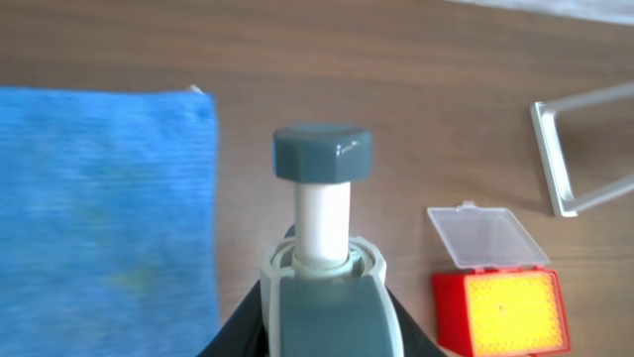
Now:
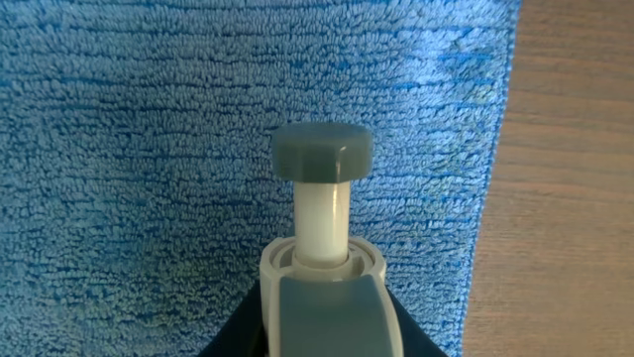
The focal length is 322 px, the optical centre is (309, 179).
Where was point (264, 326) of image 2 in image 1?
on the gripper
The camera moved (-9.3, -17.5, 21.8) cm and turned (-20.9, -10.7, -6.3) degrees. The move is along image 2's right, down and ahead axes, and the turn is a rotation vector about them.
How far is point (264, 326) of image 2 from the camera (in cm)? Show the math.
Same point in image 1: it moves with the camera, so can't triangulate
Depth by eye ≈ 7.0 cm
